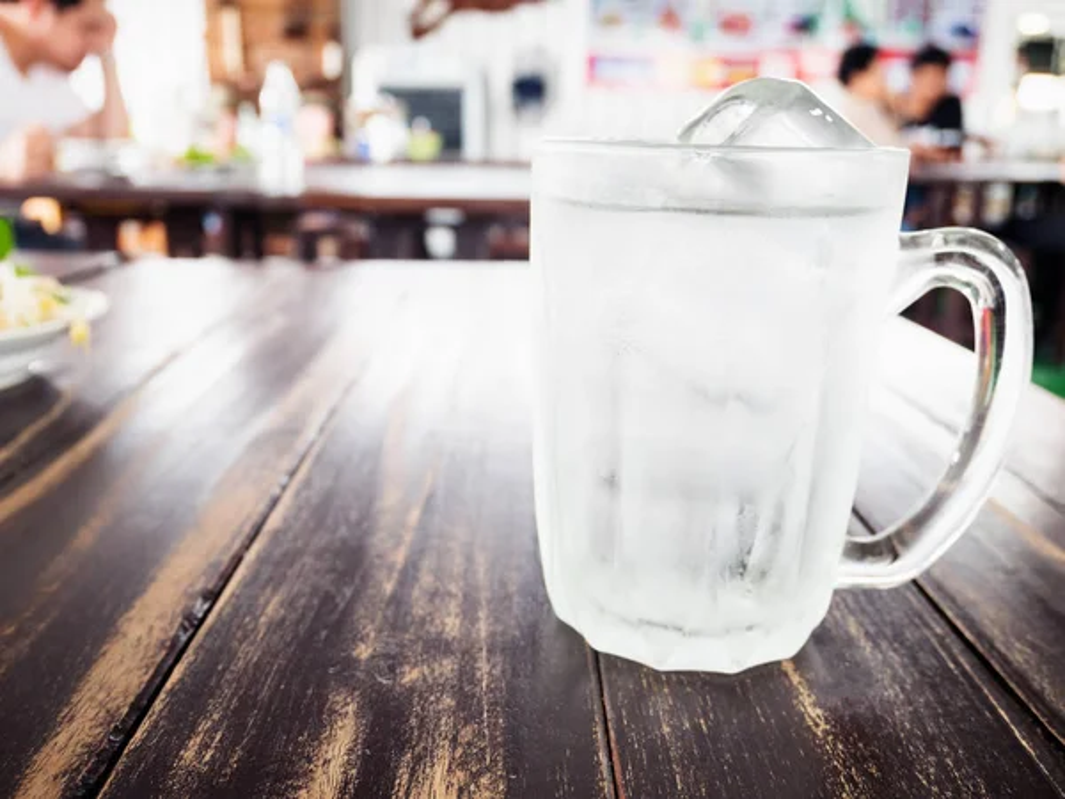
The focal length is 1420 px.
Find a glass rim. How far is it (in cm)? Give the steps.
Pixel: (710, 148)
Edges: (540, 144), (909, 155)
Span in pixels = √((909 - 540)² + (155 - 144)²) = 369 px
Real span ≈ 9.3 cm
Distance = focal length · real span / span in pixels = 1420 · 9.3 / 369 = 35.8 cm
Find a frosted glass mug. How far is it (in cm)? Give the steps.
Pixel: (735, 386)
Edges: (671, 668), (794, 151)
Span in pixels = √((794 - 671)² + (668 - 151)²) = 531 px
Real span ≈ 13.9 cm
Distance = focal length · real span / span in pixels = 1420 · 13.9 / 531 = 37.2 cm
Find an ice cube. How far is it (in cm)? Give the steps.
Pixel: (773, 119)
Edges: (693, 119), (872, 142)
Span in pixels = √((872 - 693)² + (142 - 119)²) = 180 px
Real span ≈ 4.7 cm
Distance = focal length · real span / span in pixels = 1420 · 4.7 / 180 = 37.1 cm
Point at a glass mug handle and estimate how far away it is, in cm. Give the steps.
Pixel: (987, 412)
Edges: (916, 576), (994, 238)
Span in pixels = √((994 - 916)² + (576 - 238)²) = 347 px
Real span ≈ 9.2 cm
Distance = focal length · real span / span in pixels = 1420 · 9.2 / 347 = 37.6 cm
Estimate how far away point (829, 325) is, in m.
0.36
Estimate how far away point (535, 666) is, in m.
0.38
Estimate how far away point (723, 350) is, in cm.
36.3
